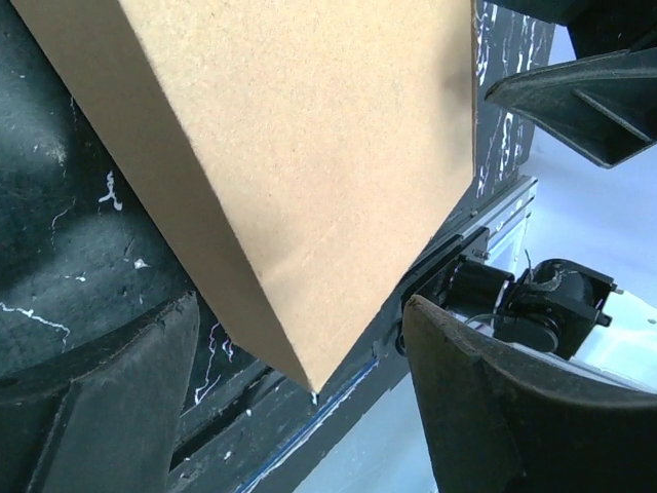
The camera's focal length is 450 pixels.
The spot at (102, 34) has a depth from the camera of 10.8 cm.
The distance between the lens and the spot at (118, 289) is 18.4 cm.
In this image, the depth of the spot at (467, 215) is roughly 51.4 cm.
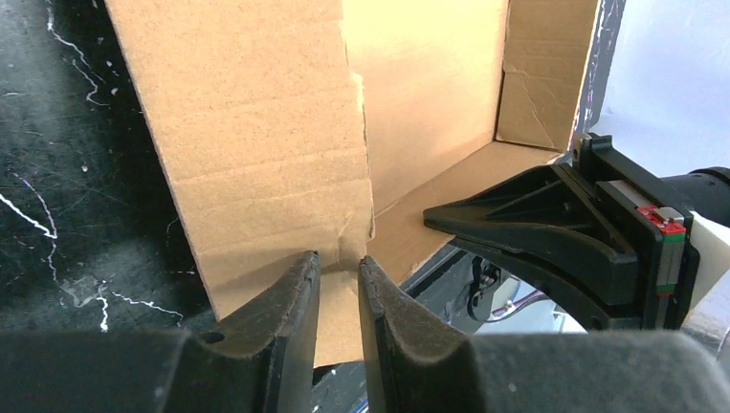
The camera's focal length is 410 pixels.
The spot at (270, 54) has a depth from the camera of 11.2 cm.
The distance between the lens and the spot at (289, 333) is 7.8 cm.
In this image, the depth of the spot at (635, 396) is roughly 3.1 cm.
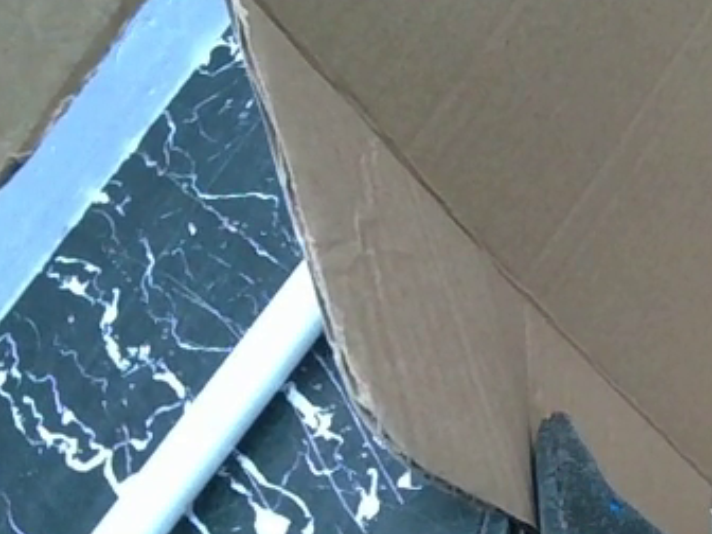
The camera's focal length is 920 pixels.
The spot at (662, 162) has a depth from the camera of 16.8 cm.
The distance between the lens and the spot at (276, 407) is 42.0 cm.
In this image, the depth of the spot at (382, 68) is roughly 12.6 cm.
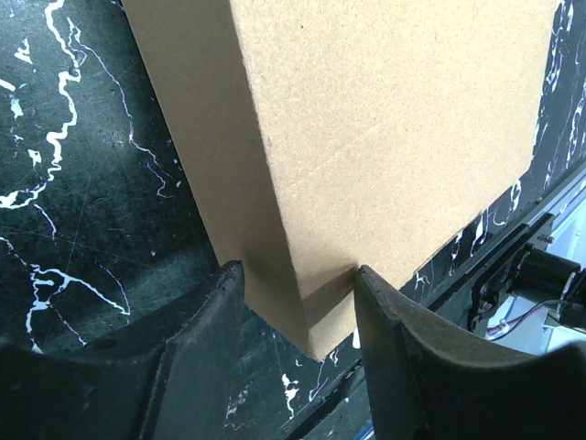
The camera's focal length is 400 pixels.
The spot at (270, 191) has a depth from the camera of 11.1 cm.
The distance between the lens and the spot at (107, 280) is 15.0 cm.
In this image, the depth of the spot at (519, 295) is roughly 47.1 cm.
